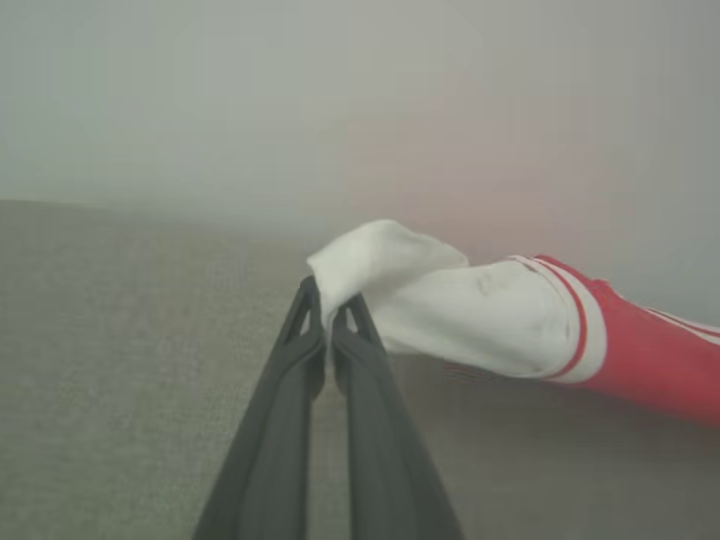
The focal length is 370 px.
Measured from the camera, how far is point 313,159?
45.5cm

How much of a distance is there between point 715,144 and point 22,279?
0.727 meters

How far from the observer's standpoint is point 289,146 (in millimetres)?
446

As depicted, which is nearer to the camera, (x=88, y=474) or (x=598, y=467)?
(x=88, y=474)

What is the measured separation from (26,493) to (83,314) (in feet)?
0.380

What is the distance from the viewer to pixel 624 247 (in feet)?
1.732

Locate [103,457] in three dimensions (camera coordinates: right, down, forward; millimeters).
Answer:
(-123, 91, 170)

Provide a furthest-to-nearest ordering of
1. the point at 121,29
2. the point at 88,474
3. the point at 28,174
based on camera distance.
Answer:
the point at 28,174 > the point at 121,29 > the point at 88,474

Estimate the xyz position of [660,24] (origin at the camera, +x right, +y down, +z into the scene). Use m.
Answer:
(0.315, -0.257, 0.367)

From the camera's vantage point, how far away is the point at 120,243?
0.310 metres

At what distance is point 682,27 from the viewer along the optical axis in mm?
368

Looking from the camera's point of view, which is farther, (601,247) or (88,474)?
(601,247)

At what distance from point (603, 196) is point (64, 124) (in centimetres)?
69.9

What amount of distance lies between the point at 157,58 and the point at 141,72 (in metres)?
0.027

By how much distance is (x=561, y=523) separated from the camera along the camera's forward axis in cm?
19.9

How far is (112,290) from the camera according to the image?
25.9 centimetres

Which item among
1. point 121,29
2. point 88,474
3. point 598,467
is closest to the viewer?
point 88,474

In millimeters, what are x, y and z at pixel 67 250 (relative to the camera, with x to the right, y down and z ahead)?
(-238, -15, 285)

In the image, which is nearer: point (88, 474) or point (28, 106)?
point (88, 474)

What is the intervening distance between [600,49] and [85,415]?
1.789 feet

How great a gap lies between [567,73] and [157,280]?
0.462 meters

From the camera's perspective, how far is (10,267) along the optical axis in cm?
25.4

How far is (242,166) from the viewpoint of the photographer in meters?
0.462
